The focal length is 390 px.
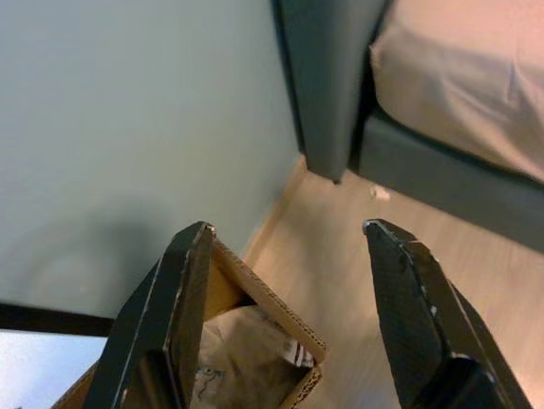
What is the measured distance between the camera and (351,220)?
0.802 m

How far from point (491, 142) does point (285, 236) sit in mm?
436

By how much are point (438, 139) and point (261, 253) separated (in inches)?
16.24

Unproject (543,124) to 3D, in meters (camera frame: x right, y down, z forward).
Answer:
(0.296, -0.088, 0.423)

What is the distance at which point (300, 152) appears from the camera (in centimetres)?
79.3

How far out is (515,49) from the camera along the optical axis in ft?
1.329

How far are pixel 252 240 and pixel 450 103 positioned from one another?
0.450 metres

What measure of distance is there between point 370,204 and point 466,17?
43.0cm

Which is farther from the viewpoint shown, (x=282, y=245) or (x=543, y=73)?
(x=282, y=245)

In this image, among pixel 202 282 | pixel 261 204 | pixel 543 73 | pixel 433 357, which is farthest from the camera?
pixel 261 204

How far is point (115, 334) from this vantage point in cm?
7.2

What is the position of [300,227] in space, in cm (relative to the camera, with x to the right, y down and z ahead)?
(5.9, 4.8, 81.0)

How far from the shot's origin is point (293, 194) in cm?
83.9

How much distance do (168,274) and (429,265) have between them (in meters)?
0.054

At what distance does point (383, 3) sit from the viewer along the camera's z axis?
1.512ft

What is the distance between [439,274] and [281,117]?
22.17 inches

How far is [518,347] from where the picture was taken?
651mm

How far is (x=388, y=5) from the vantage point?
18.56 inches

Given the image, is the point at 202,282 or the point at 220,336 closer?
the point at 202,282

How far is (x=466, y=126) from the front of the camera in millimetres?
473

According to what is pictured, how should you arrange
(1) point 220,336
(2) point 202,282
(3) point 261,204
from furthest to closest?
(3) point 261,204, (1) point 220,336, (2) point 202,282

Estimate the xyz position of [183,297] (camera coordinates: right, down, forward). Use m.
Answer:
(-0.018, 0.019, 0.078)

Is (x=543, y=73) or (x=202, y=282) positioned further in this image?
(x=543, y=73)
